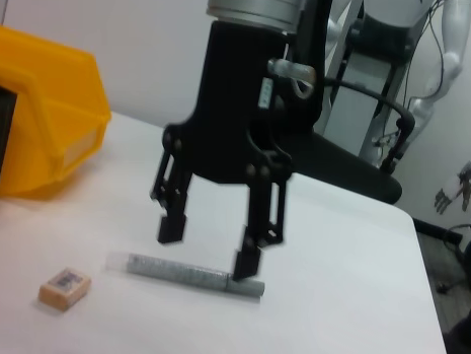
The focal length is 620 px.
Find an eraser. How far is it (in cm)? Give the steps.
Pixel: (68, 287)
Opposite edges: (46, 304), (83, 273)
Size in pixels = √((83 - 46)² + (304 - 273)²) = 48 px
Physical size ≈ 3.2 cm
Depth = focal length · physical size / size in pixels = 620 · 3.2 / 48 = 41.3 cm
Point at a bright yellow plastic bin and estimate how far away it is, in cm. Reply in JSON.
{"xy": [63, 115], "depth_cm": 65.0}
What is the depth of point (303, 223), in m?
0.69
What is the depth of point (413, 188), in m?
2.98
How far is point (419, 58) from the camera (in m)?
2.70
